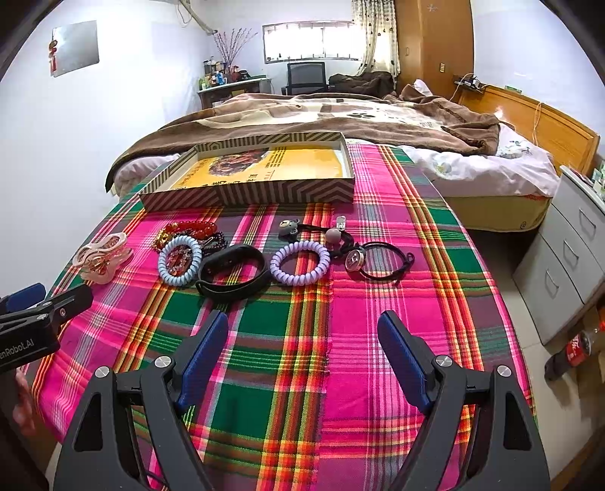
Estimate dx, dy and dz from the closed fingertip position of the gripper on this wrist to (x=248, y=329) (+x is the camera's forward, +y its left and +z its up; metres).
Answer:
(0.039, 0.041, -0.021)

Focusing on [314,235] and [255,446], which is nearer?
[255,446]

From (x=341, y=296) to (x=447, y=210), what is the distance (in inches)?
8.20

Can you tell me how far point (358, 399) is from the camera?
124 mm

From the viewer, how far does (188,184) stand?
0.365 meters

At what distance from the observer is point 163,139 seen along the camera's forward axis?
703mm

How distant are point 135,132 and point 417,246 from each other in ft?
6.322

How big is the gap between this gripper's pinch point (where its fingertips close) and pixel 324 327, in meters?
0.044

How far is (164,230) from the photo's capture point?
259 millimetres

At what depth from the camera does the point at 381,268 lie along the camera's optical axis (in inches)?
8.05

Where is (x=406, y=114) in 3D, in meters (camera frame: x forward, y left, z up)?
(1.110, -0.634, 0.835)

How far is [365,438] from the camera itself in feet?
0.341

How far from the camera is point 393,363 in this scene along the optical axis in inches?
3.52

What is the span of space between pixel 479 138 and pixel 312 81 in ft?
6.797

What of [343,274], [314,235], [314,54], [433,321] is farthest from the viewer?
[314,54]

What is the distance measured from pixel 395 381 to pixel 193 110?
2676 millimetres

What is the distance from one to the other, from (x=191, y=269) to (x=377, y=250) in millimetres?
181

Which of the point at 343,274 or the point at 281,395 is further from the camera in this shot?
the point at 343,274

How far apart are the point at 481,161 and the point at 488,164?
0.030 meters

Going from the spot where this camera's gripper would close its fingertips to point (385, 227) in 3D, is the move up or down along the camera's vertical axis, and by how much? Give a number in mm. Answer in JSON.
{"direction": "up", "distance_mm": 65}

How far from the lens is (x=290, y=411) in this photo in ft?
0.399

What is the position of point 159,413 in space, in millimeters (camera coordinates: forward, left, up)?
(47, 42, -47)

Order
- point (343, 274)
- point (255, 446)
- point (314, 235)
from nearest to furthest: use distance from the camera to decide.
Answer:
point (255, 446)
point (343, 274)
point (314, 235)

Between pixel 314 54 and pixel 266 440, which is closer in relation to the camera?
pixel 266 440

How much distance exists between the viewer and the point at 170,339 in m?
0.160

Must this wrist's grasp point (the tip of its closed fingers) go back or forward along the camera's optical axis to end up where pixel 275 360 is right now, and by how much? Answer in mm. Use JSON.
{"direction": "forward", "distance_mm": 20}

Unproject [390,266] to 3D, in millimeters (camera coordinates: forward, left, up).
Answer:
(205, -83, -12)
